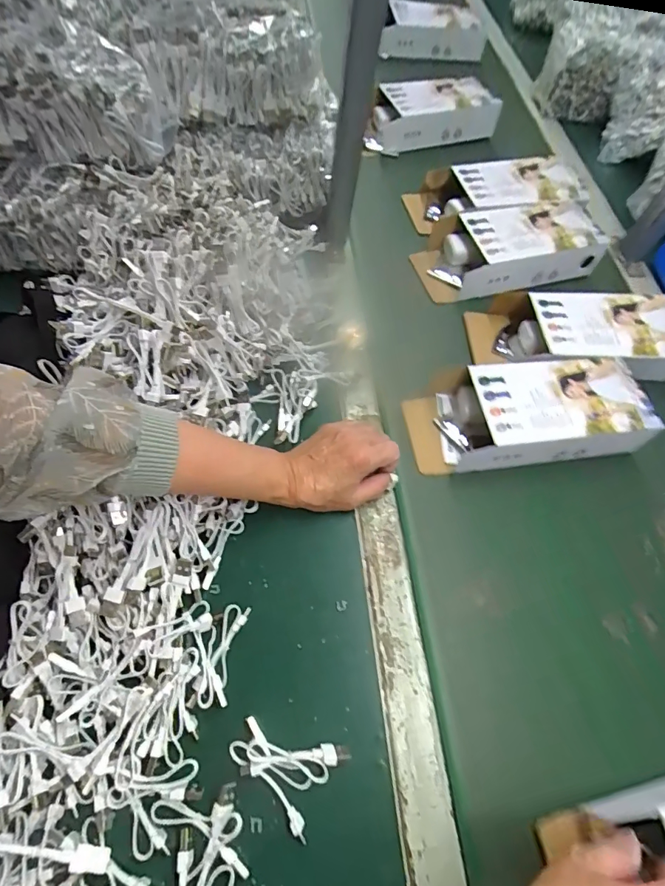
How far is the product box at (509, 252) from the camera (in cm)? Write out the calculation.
Edge pixels: (412, 266), (601, 230)
True size ≈ 27.0 cm
Size in pixels = √((601 − 412)² + (266 − 230)²) = 192 px
Focal length ≈ 430 px
Distance = focal length × true size ÷ size in pixels = 430 × 27.0 ÷ 192 = 60.5 cm
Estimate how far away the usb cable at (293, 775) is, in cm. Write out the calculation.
Edge pixels: (245, 718), (338, 766)
True size ≈ 7.8 cm
Size in pixels = √((338 − 245)² + (766 − 718)²) = 105 px
Distance = focal length × true size ÷ size in pixels = 430 × 7.8 ÷ 105 = 31.9 cm
